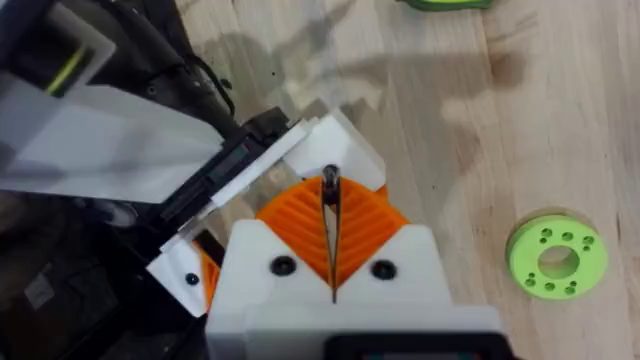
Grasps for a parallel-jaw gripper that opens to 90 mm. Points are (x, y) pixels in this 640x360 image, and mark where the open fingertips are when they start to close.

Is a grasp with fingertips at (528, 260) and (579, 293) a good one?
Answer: No

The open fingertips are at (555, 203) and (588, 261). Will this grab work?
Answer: No

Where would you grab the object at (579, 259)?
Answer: [[506, 282], [551, 254]]

